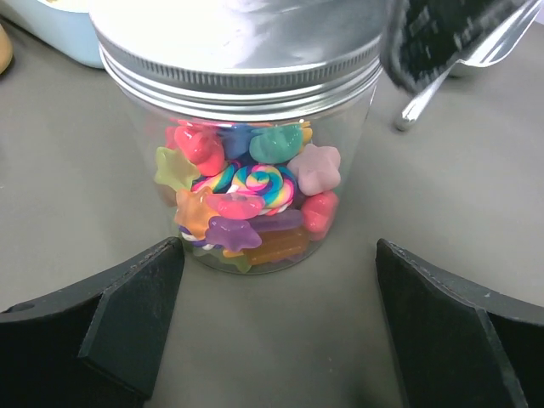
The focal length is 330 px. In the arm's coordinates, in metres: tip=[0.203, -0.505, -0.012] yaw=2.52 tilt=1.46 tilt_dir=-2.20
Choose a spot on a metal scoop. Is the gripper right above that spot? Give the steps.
Metal scoop: pixel (499, 44)
Going straight down, the gripper lands at: (278, 247)
Offset right in the picture ~ 0.138 m
Offset up in the picture ~ 0.132 m
Picture right, in the arm's axes = (cos(yaw), sin(yaw)) = (cos(2.52), sin(2.52)) = (-0.813, 0.582)
Picture up, in the arm's axes = (-sin(yaw), cos(yaw)) = (-0.582, -0.813)
Move = offset right * picture right + offset up * picture up = 0.138 * (-0.813, 0.582) + 0.132 * (-0.582, -0.813) = (-0.189, -0.027) m
New position = tip + move = (0.203, -0.505) + (-0.189, -0.027) = (0.014, -0.532) m
Distance to move = sqrt((-0.189)**2 + (-0.027)**2) = 0.191 m
Lined up (within 0.02 m)? 0.191 >= 0.02, so no
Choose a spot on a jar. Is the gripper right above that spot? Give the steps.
Jar: pixel (250, 93)
Going straight down, the gripper lands at: (278, 247)
Offset right in the picture ~ -0.009 m
Offset up in the picture ~ -0.003 m
Picture right, in the arm's axes = (cos(yaw), sin(yaw)) = (cos(2.52), sin(2.52)) = (-0.813, 0.582)
Picture up, in the arm's axes = (-sin(yaw), cos(yaw)) = (-0.582, -0.813)
Move = offset right * picture right + offset up * picture up = -0.009 * (-0.813, 0.582) + (-0.003) * (-0.582, -0.813) = (0.009, -0.003) m
New position = tip + move = (0.203, -0.505) + (0.009, -0.003) = (0.212, -0.508) m
Distance to move = sqrt(0.009**2 + (-0.003)**2) = 0.009 m
Lined up (within 0.02 m)? 0.009 < 0.02, so yes
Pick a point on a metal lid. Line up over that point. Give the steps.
Metal lid: pixel (151, 44)
Going straight down, the gripper lands at: (278, 247)
Offset right in the picture ~ -0.032 m
Offset up in the picture ~ 0.004 m
Picture right, in the arm's axes = (cos(yaw), sin(yaw)) = (cos(2.52), sin(2.52)) = (-0.813, 0.582)
Picture up, in the arm's axes = (-sin(yaw), cos(yaw)) = (-0.582, -0.813)
Move = offset right * picture right + offset up * picture up = -0.032 * (-0.813, 0.582) + 0.004 * (-0.582, -0.813) = (0.024, -0.022) m
New position = tip + move = (0.203, -0.505) + (0.024, -0.022) = (0.227, -0.527) m
Distance to move = sqrt(0.024**2 + (-0.022)**2) = 0.033 m
Lined up before moving (within 0.02 m)? 0.033 >= 0.02, so no
